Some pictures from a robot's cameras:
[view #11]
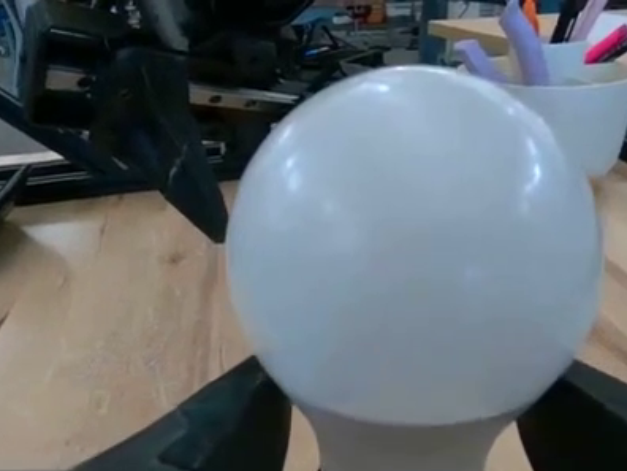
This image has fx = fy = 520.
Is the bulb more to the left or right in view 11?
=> right
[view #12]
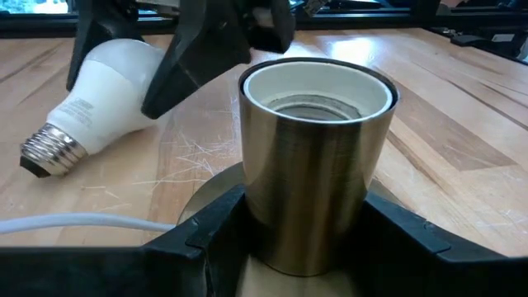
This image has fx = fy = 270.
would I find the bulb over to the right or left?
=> left
